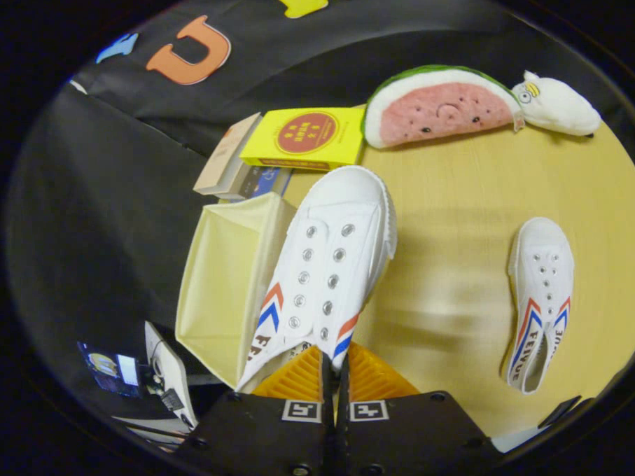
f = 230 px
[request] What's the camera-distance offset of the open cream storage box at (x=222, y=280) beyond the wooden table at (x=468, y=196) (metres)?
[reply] Along the optical axis, the open cream storage box at (x=222, y=280) is offset behind the wooden table at (x=468, y=196) by 0.118 metres.
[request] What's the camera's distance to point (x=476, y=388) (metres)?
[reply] In this image, the depth of point (x=476, y=388) is roughly 0.167 metres.
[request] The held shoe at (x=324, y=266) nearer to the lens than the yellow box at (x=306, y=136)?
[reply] yes
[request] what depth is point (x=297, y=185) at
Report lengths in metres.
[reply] The z-distance from the camera to point (x=297, y=185) is 0.496 metres.
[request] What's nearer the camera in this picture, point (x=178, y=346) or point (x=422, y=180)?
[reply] Depth-wise, of point (x=178, y=346) and point (x=422, y=180), the nearer is point (x=422, y=180).
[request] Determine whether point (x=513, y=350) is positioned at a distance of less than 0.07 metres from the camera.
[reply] no
